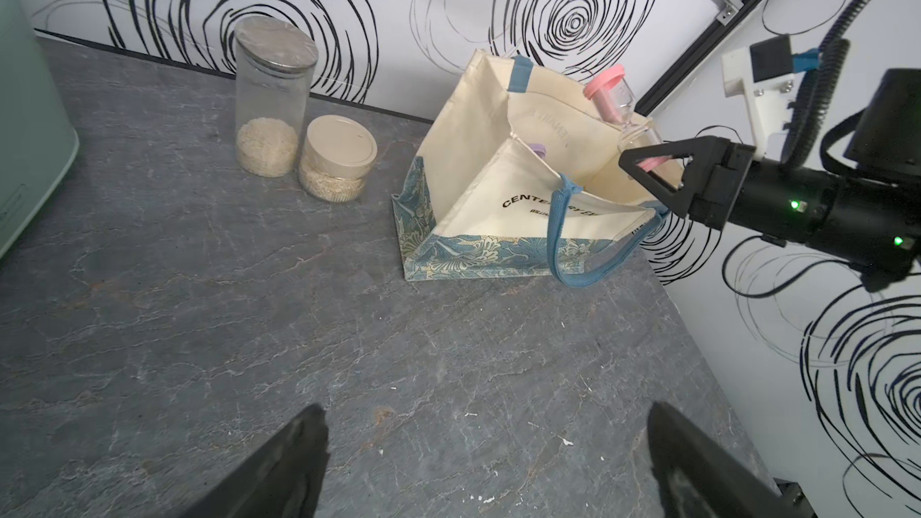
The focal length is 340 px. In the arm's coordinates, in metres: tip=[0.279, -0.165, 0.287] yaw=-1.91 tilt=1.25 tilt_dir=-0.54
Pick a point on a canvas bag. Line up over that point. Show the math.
Canvas bag: pixel (480, 223)
Where the gripper would land: (306, 500)
Gap right in the image ~ 0.096 m
Gap up in the image ~ 0.238 m
Image right, in the arm's axes = (cos(yaw), sin(yaw)) = (cos(-1.91), sin(-1.91)) = (-0.333, -0.943)
Image up, in the arm's axes = (-sin(yaw), cos(yaw)) = (0.943, -0.333)
Move = gap right * image right + gap up * image up = 0.096 * (-0.333, -0.943) + 0.238 * (0.943, -0.333) = (0.192, -0.170) m
Goal = tip + move = (0.279, -0.165) + (0.192, -0.170) = (0.471, -0.335) m
Distance to move = sqrt(0.192**2 + (-0.170)**2) = 0.256 m
Already lined up (within 0.02 m)? 0.256 >= 0.02, so no
